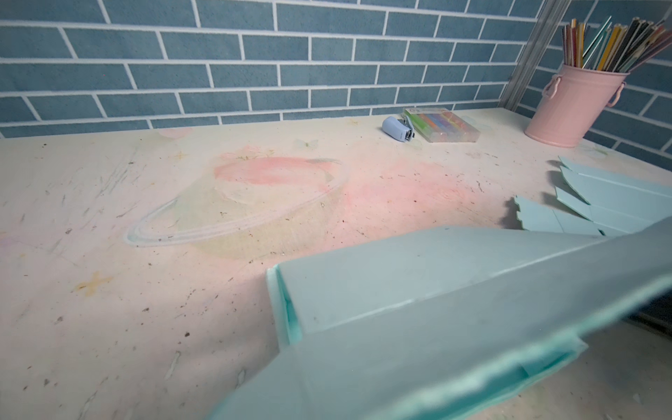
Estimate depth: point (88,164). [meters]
0.330
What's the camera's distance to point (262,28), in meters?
0.419
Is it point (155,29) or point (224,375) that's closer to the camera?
point (224,375)
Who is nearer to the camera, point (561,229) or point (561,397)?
point (561,397)
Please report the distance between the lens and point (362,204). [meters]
0.289
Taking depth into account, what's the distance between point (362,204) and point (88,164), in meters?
0.384
